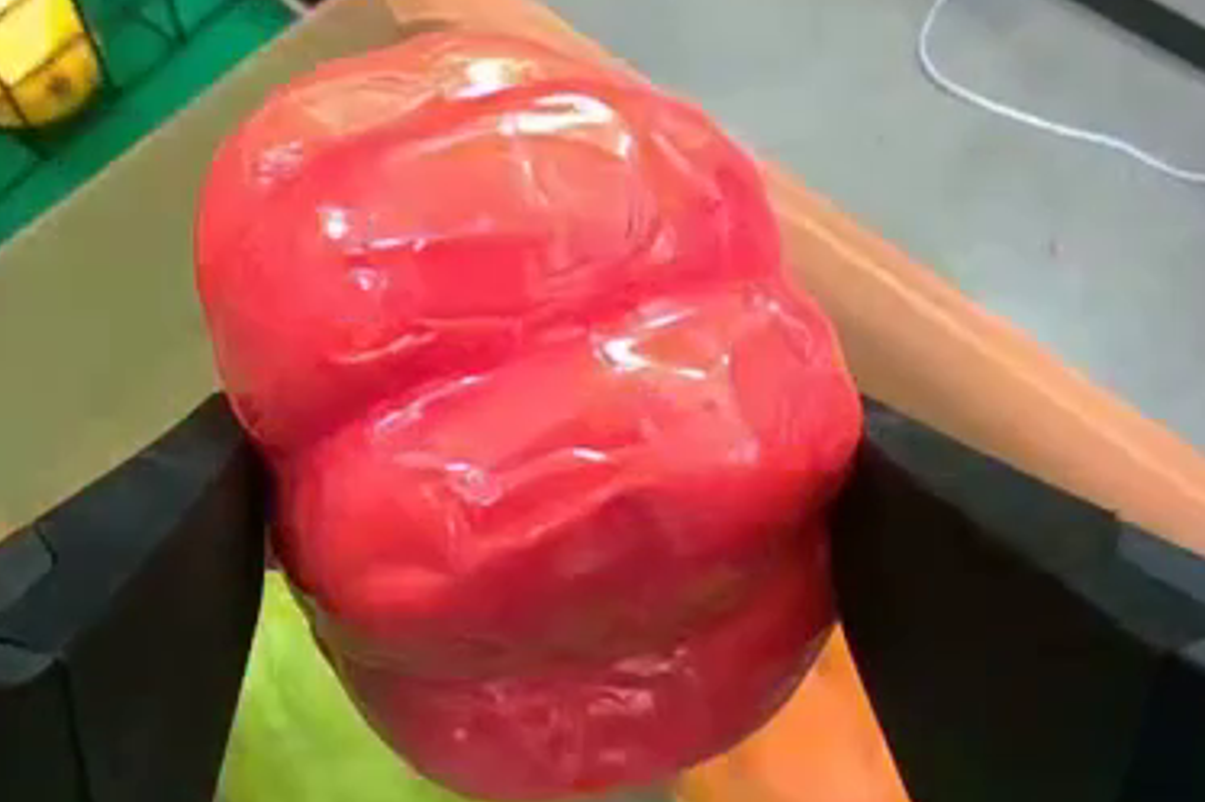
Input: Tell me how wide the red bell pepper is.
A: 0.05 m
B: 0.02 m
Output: A: 0.05 m
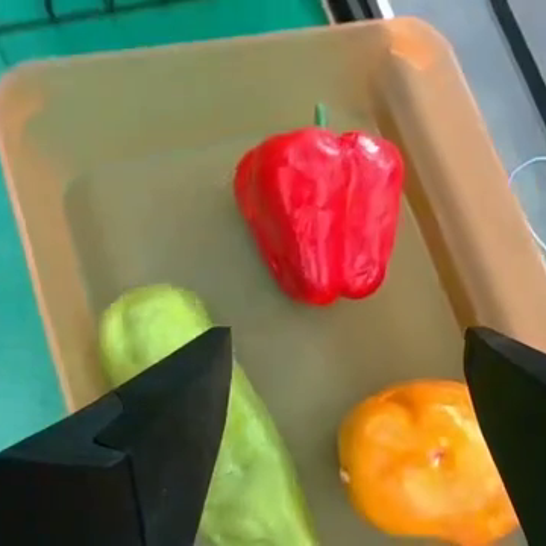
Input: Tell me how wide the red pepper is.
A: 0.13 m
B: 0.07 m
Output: B: 0.07 m
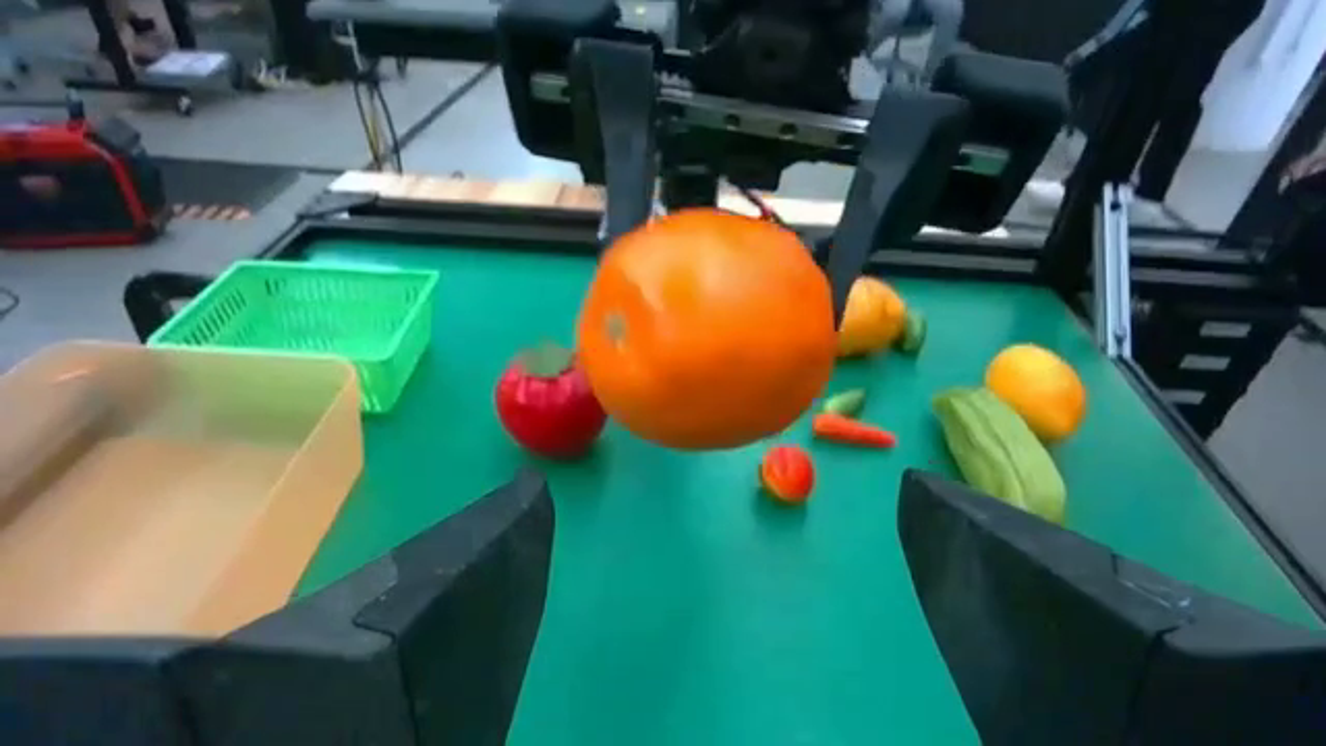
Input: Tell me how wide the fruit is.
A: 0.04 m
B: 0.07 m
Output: B: 0.07 m
